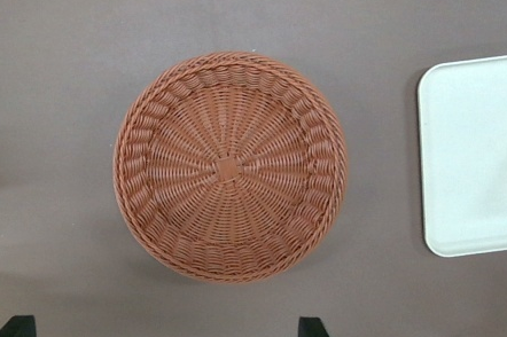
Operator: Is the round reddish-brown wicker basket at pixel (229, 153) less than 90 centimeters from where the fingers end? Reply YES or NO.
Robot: YES
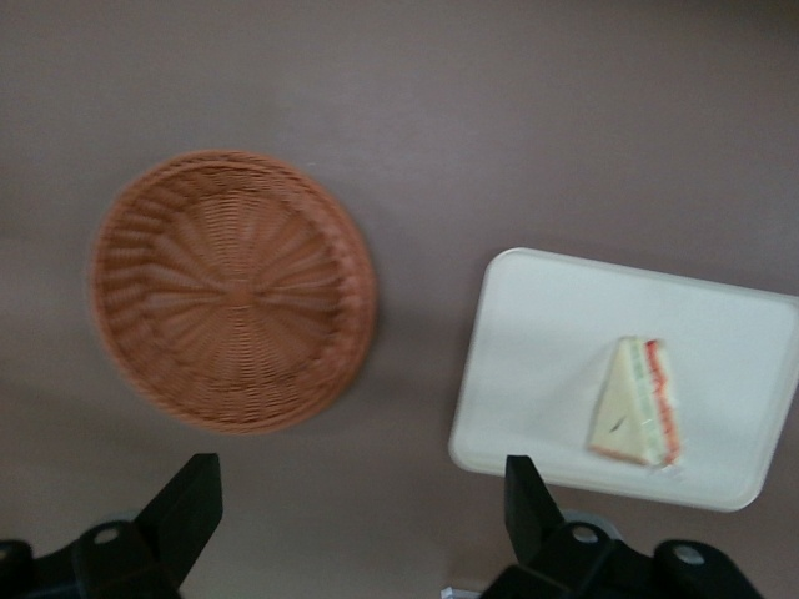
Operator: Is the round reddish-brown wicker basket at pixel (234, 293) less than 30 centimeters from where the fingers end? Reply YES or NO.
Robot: NO
